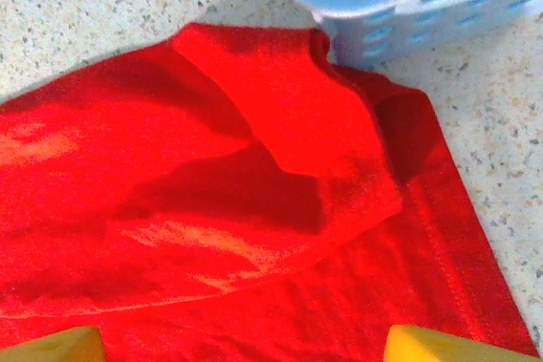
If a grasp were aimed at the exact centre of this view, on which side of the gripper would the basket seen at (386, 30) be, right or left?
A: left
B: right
B
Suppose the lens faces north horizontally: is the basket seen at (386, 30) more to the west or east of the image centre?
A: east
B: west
A
